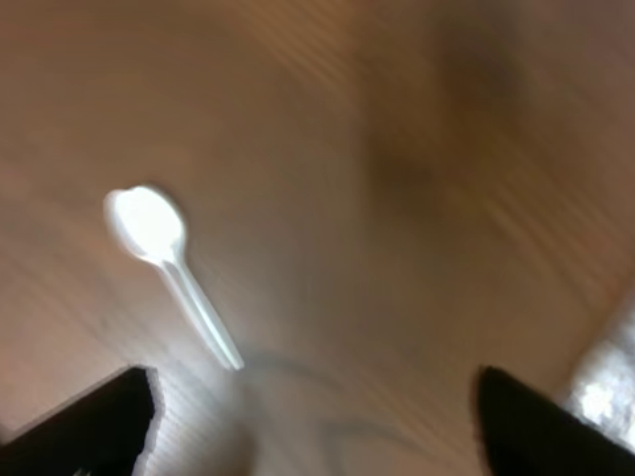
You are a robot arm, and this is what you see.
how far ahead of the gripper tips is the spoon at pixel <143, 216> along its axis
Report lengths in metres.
0.249
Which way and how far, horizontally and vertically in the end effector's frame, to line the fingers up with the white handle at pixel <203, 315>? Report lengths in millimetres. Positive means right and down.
[-88, 140]
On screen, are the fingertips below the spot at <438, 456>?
no
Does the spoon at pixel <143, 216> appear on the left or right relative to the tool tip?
left
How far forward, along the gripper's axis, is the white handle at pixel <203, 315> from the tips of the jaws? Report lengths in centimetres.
21.9
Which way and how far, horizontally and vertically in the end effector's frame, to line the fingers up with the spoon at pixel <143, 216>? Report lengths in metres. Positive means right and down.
[-0.135, 0.064]
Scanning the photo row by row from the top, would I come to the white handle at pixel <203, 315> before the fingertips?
yes
